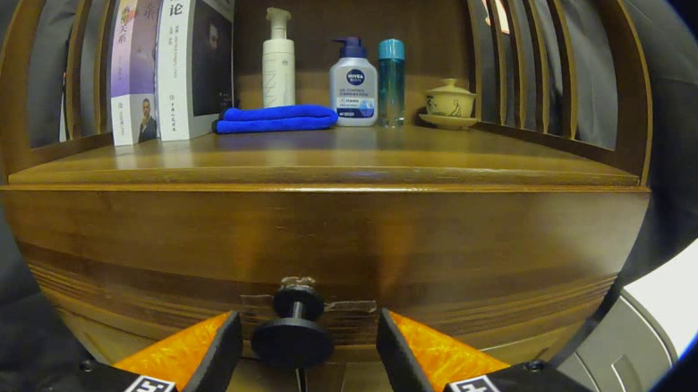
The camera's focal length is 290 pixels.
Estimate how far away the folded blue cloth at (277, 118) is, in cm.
32.1
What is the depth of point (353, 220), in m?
0.137
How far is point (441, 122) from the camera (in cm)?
36.4
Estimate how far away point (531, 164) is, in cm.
15.3
